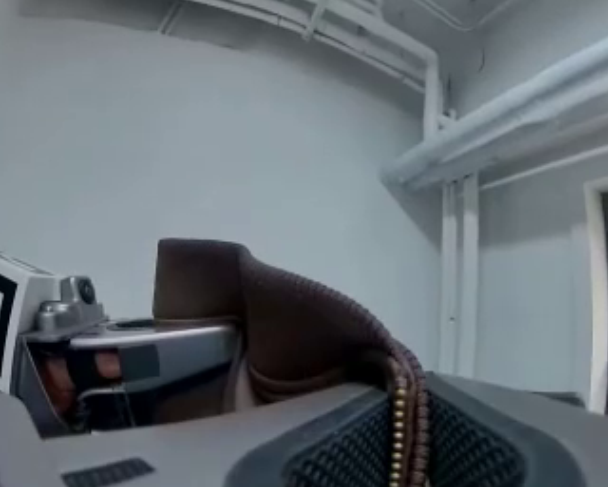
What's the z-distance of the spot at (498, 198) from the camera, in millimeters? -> Approx. 1475 mm.
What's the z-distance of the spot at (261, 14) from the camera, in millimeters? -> Approx. 1494 mm.
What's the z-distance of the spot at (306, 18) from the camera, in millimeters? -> Approx. 1491 mm.
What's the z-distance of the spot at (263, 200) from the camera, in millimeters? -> Approx. 1676 mm.
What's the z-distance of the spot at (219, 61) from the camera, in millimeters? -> Approx. 1689 mm.
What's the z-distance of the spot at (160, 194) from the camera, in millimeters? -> Approx. 1545 mm.
